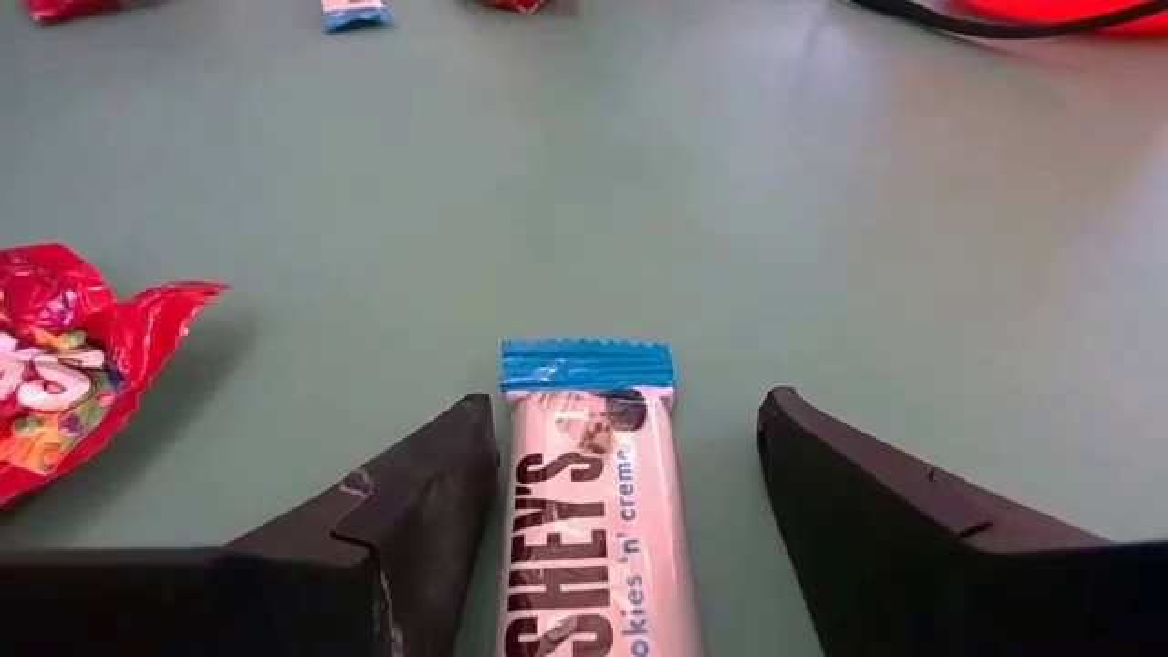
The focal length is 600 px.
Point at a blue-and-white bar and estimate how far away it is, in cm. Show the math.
Position in the image: (588, 502)
Edge pixels: (510, 498), (679, 498)
Apparent span = 679 - 510 = 169 px
Physical span: about 2.8 cm
Distance from the camera = focal length * physical span / apparent span = 600 * 2.8 / 169 = 9.9 cm
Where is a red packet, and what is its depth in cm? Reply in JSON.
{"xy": [66, 365], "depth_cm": 10.5}
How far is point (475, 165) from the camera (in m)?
0.165
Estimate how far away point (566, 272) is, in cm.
13.7
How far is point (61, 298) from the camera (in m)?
0.113
